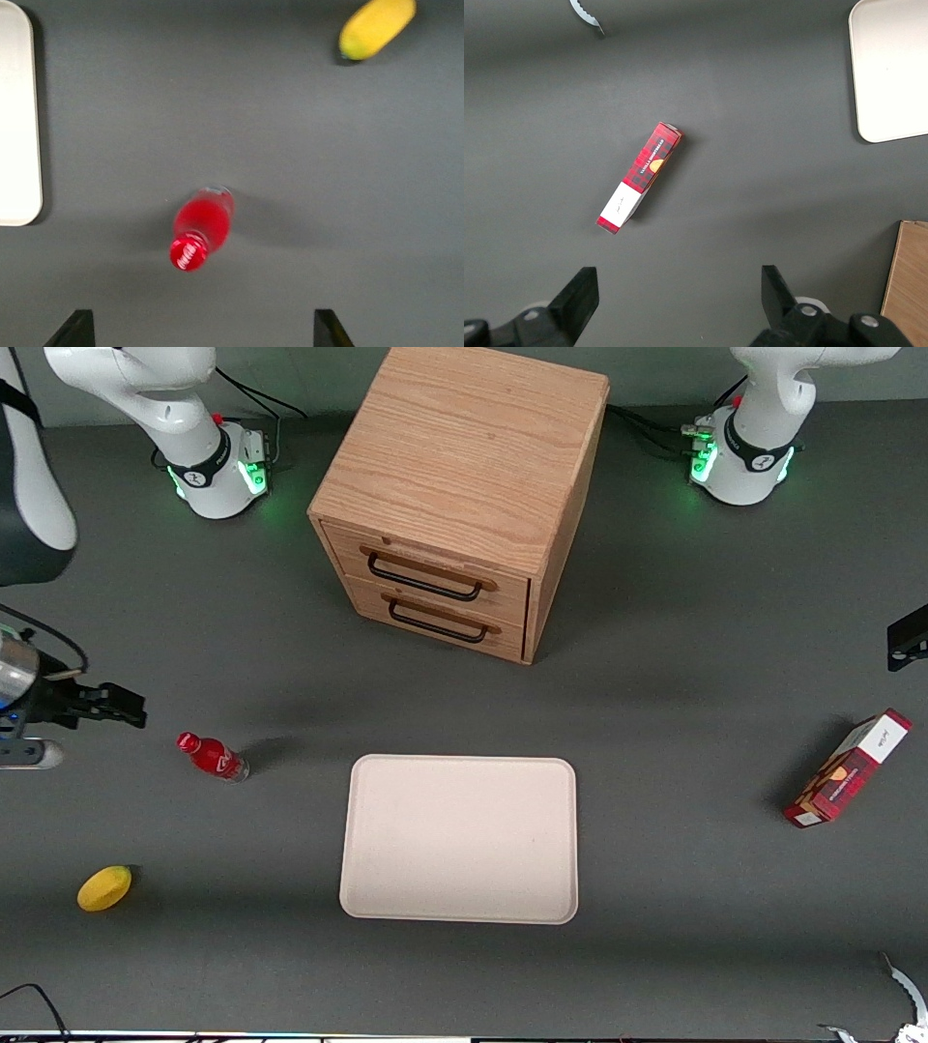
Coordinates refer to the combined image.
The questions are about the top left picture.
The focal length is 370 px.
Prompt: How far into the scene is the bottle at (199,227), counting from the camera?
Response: 29.8 centimeters.

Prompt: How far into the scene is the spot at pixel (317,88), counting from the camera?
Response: 43.6 centimeters.

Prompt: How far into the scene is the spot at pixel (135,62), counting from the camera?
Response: 43.7 centimeters.

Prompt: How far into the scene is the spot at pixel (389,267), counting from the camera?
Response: 45.8 centimeters.

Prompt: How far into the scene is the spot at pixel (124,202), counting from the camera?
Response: 45.6 centimeters.

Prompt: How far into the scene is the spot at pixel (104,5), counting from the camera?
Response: 43.1 centimeters.

